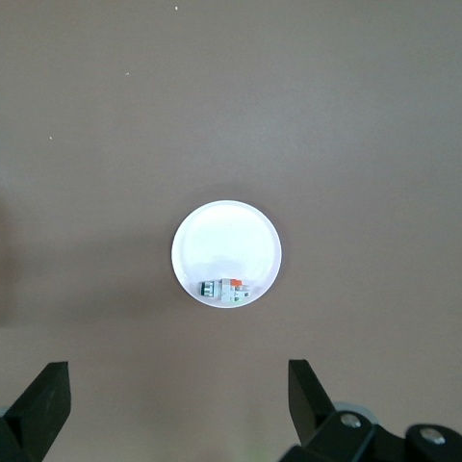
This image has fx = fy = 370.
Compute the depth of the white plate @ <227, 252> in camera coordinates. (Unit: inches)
The depth is 25.3 in.
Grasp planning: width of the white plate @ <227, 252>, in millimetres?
186 mm or so.
